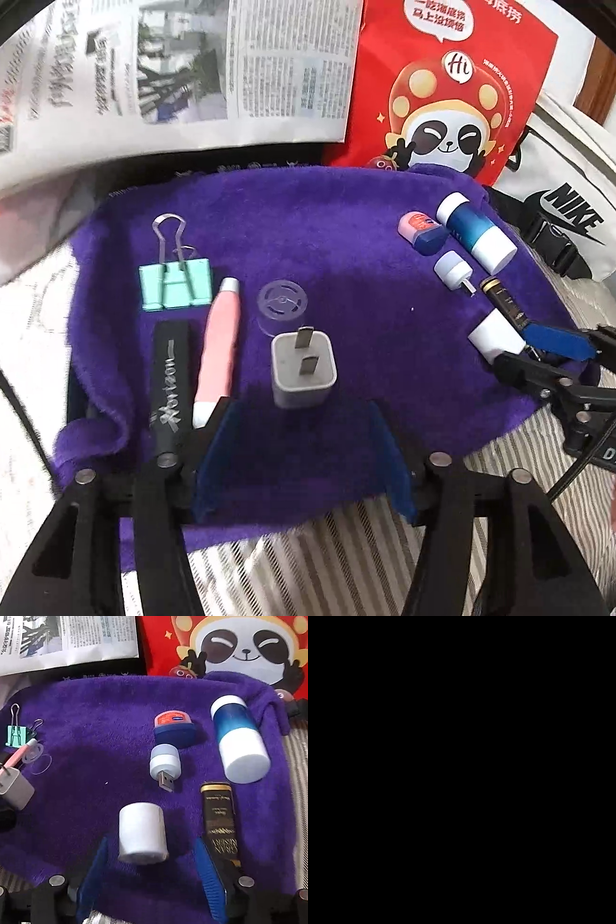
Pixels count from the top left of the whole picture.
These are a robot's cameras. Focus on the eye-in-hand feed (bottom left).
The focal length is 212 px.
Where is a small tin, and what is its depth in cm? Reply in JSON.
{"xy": [174, 728], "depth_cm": 17.3}
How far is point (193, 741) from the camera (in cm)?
18.1
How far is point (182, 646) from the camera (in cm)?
18.6
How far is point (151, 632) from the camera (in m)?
0.183
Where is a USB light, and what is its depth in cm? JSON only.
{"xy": [164, 764], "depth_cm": 15.0}
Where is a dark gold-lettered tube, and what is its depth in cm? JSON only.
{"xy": [219, 821], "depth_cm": 13.4}
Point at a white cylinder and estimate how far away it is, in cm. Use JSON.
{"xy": [143, 833], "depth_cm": 11.8}
